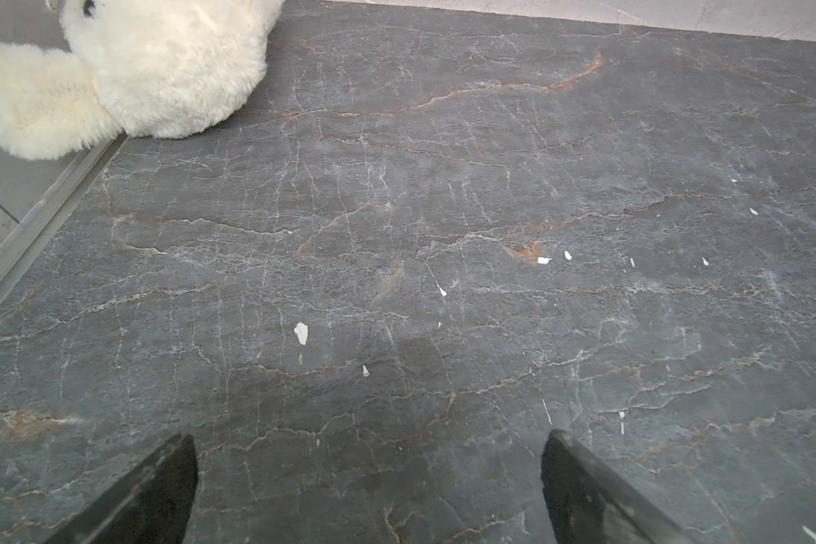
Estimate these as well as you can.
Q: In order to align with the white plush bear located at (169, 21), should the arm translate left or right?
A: left
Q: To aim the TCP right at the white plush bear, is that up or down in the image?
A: up
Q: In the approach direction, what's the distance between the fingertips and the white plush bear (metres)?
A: 0.152 meters
